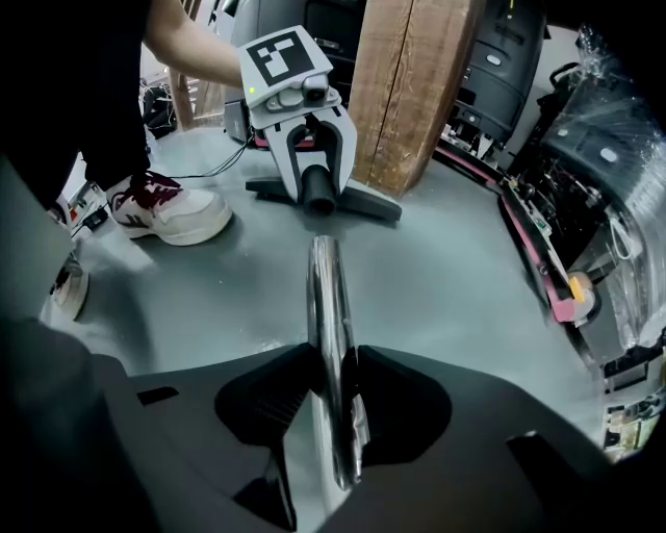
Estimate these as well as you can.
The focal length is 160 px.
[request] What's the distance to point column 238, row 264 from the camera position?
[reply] 0.186 metres
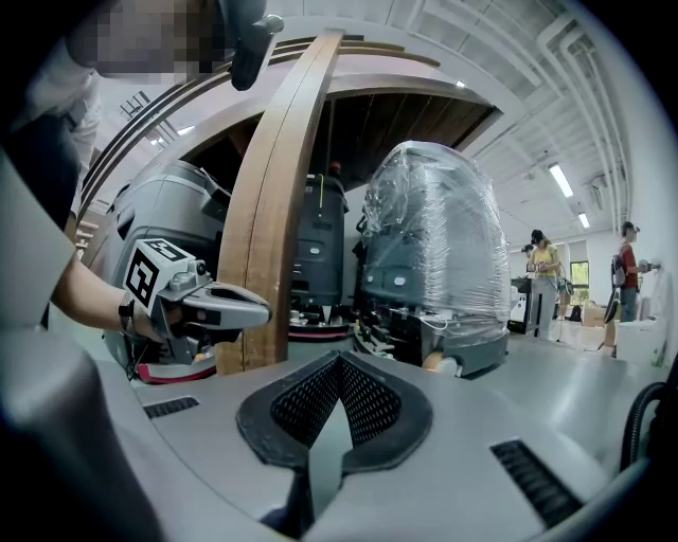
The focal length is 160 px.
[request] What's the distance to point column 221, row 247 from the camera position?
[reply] 0.310 metres
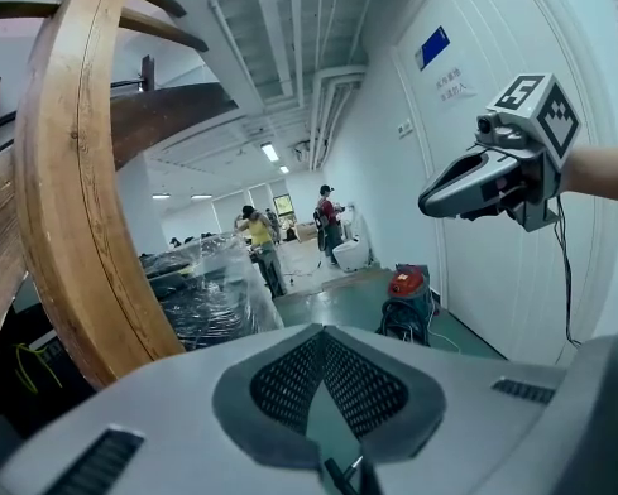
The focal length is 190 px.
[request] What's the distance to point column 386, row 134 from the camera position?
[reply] 1.533 metres
